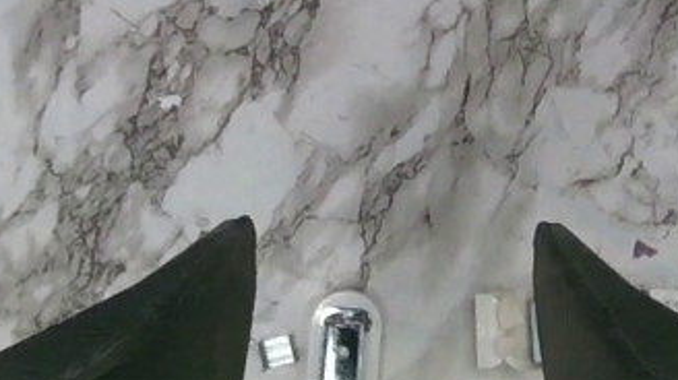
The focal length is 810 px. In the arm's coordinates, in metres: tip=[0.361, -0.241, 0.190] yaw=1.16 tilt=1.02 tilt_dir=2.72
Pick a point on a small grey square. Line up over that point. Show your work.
Small grey square: pixel (273, 350)
Where the gripper would land: (412, 251)
Offset right in the image ≈ -0.054 m
Offset up in the image ≈ -0.038 m
Image right, in the arm's axes = (cos(yaw), sin(yaw)) = (cos(1.16), sin(1.16)) = (0.399, 0.917)
Image up, in the arm's axes = (-sin(yaw), cos(yaw)) = (-0.917, 0.399)
Move = offset right × image right + offset up × image up = -0.054 × (0.399, 0.917) + (-0.038) × (-0.917, 0.399) = (0.013, -0.065) m
Goal = tip + move = (0.361, -0.241) + (0.013, -0.065) = (0.374, -0.306) m
Length of the move = √(0.013² + (-0.065)²) = 0.066 m
Lined up to begin with (within 0.02 m)? 0.066 ≥ 0.02, so no
